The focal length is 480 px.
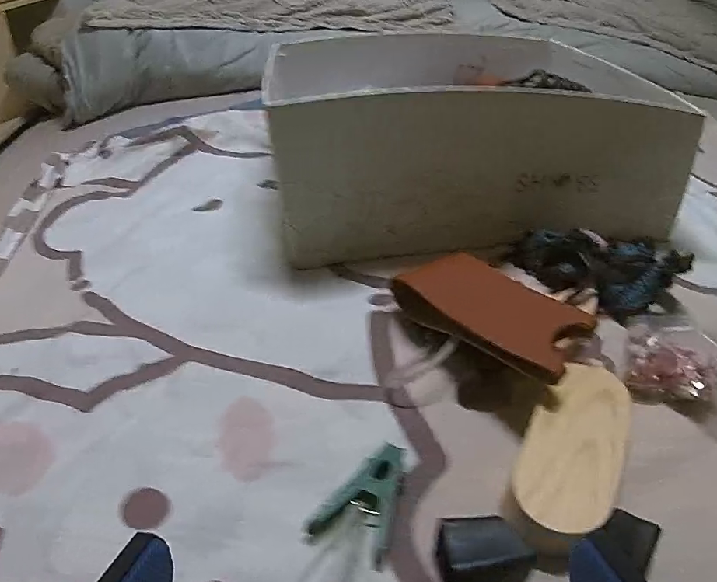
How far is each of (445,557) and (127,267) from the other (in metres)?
0.291

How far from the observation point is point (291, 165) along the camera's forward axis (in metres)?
0.274

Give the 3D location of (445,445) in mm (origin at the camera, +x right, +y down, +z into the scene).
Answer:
(38, 66, 197)

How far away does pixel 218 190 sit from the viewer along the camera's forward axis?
1.379 feet

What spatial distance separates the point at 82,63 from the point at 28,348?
2.150 ft

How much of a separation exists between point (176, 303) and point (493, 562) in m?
0.238

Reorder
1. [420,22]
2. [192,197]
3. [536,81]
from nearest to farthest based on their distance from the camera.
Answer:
[536,81] → [192,197] → [420,22]

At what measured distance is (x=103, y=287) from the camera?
0.991 feet

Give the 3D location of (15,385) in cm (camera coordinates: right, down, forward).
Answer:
(-20.1, 4.3, 22.3)

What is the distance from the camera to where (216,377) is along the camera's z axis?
238 mm

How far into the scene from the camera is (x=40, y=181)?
0.432 meters

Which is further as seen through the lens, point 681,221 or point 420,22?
point 420,22

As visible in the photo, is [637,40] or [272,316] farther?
[637,40]

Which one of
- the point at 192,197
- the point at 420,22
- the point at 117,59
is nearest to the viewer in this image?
the point at 192,197

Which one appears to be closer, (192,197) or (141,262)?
(141,262)

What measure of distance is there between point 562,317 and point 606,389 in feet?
0.128

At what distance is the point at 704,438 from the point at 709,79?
1109mm

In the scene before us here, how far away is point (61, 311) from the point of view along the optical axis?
0.914 feet

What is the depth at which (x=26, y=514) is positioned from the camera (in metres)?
0.161

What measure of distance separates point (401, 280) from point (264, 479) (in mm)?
121

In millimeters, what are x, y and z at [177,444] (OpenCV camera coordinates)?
(-85, 68, 202)

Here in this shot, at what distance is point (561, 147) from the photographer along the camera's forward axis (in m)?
0.282

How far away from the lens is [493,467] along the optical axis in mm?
188
